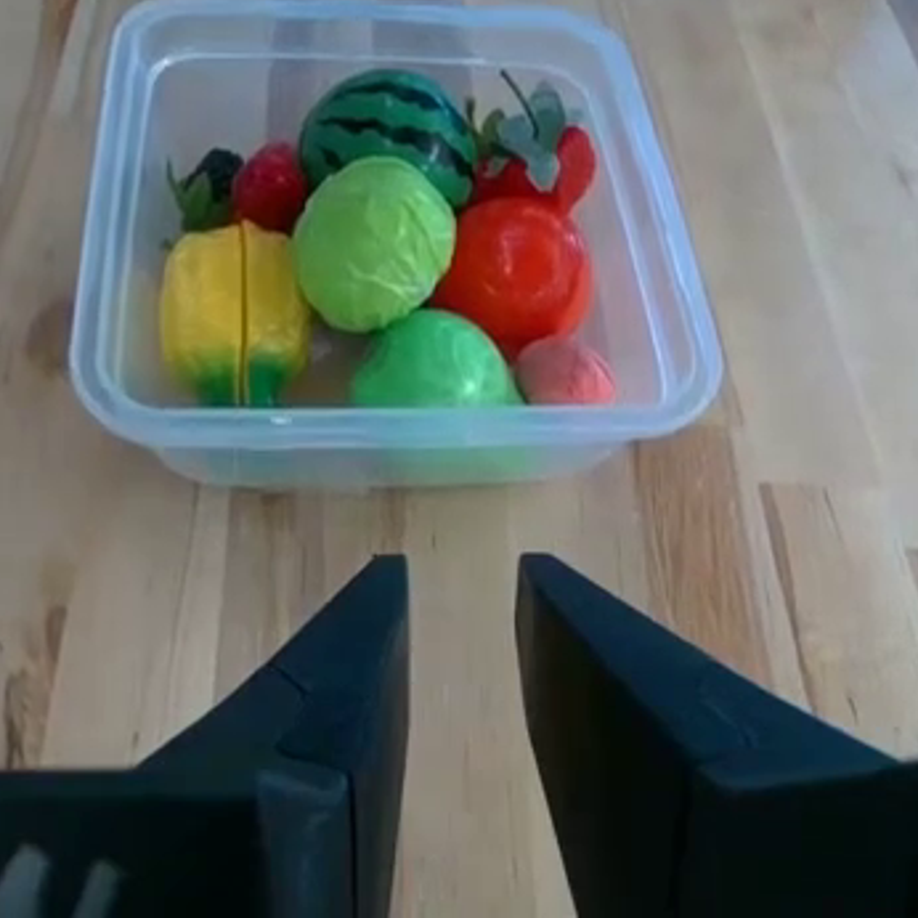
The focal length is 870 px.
If the red tomato at (516, 285) and the Produce at (372, 229) traded places, would the Produce at (372, 229) end up to the left or right of the red tomato at (516, 285)?
[a] left
[b] right
=> b
If the items were listed from top to bottom as they appear in the image, would the striped green ball at (386, 112) come after the red tomato at (516, 285)?
[a] no
[b] yes
=> a
If columns are counted from the image's left edge, is the Produce at (372, 229)'s column number minus the red tomato at (516, 285)'s positive or negative?
[a] negative
[b] positive
=> a
